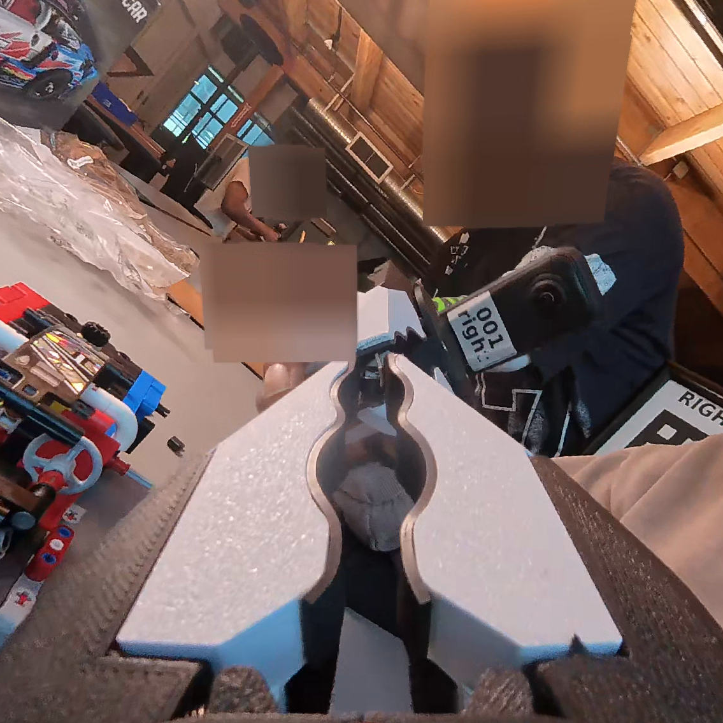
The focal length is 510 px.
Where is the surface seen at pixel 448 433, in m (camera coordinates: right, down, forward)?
(0.018, 0.016, 0.100)

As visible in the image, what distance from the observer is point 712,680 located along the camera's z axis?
2.21 inches

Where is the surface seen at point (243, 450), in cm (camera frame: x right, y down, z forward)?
(-2.2, 1.8, 9.6)

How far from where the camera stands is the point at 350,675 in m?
0.282

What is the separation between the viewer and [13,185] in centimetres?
47.2

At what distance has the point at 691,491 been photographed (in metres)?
0.334

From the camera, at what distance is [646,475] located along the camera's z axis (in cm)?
37.3

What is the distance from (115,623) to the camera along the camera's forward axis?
0.211 ft

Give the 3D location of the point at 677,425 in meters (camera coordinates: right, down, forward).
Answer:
(0.472, 0.104, 0.742)

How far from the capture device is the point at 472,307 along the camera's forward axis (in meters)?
0.298

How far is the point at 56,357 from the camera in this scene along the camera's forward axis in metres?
0.188

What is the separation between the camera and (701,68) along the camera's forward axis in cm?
329.3
